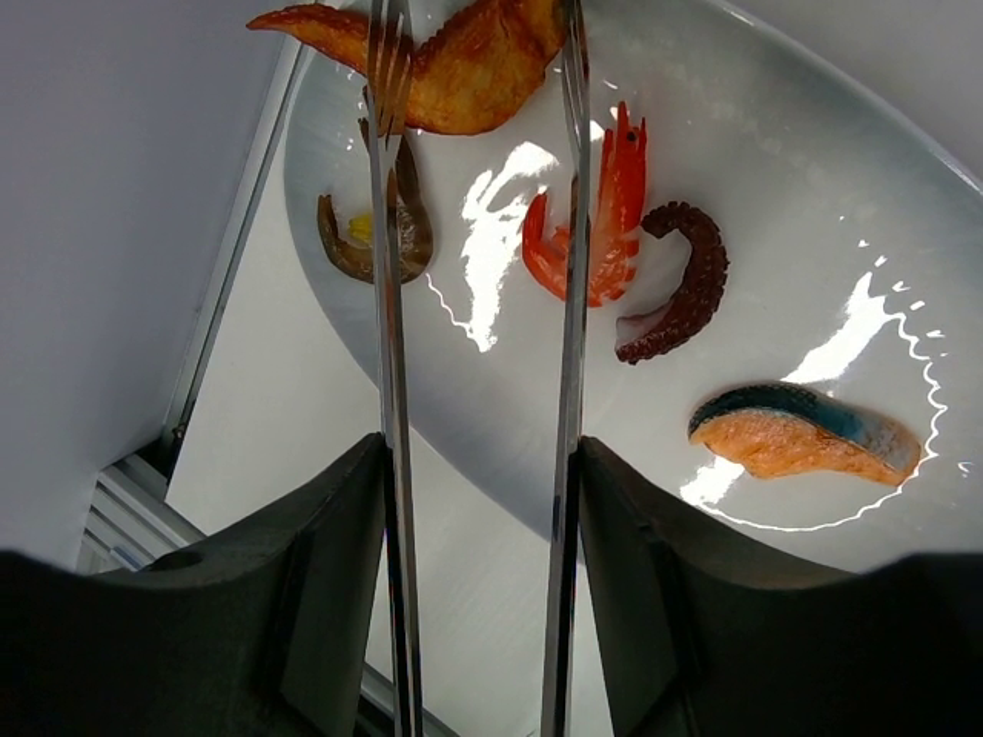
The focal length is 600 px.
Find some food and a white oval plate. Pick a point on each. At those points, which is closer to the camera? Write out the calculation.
Food: at (773, 429), depth ≈ 22.4 cm
White oval plate: at (848, 218), depth ≈ 19.5 cm
Compare the depths: 19.5 < 22.4
Closer to the camera: white oval plate
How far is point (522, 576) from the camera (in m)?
0.315
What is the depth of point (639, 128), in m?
0.205
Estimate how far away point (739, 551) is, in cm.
7.8
